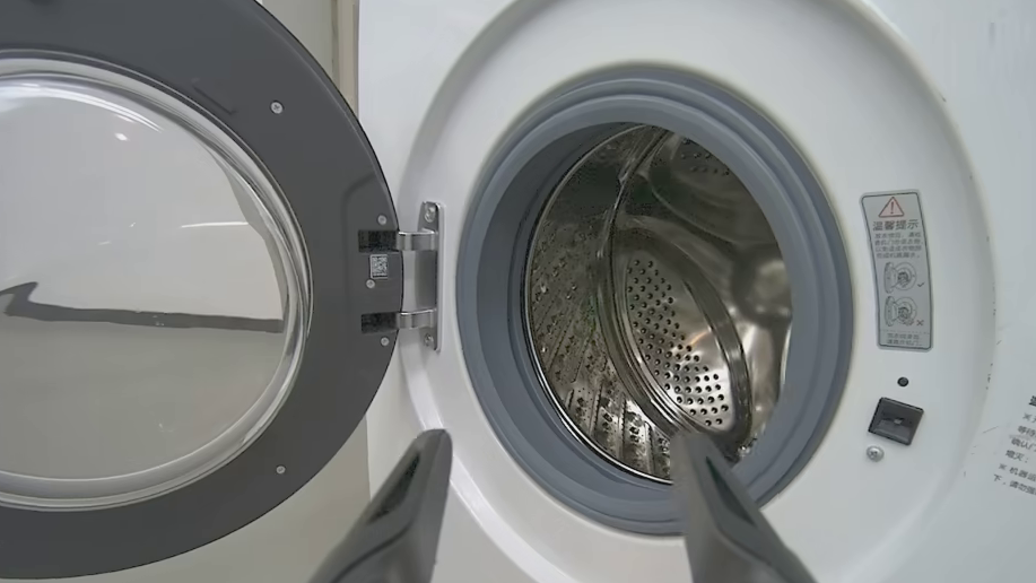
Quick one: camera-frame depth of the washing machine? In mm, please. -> Somewhere near 241 millimetres.
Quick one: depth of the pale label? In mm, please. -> Somewhere near 284 millimetres.
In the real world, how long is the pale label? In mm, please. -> close to 83 millimetres
